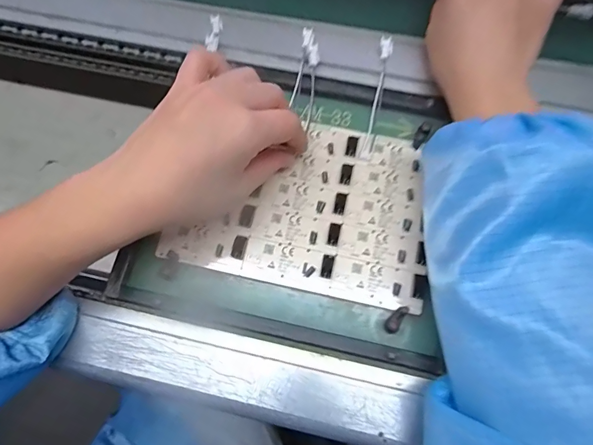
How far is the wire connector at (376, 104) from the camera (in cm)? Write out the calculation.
Endpoints: (388, 36), (366, 158)
Physical span ≈ 9.7 cm
Span in the image = sqrt((388 - 366)^2 + (158 - 36)^2) = 124 px
Focal length ≈ 400 px
Distance from the camera = focal length * physical span / span in the image = 400 * 9.7 / 124 = 31.3 cm
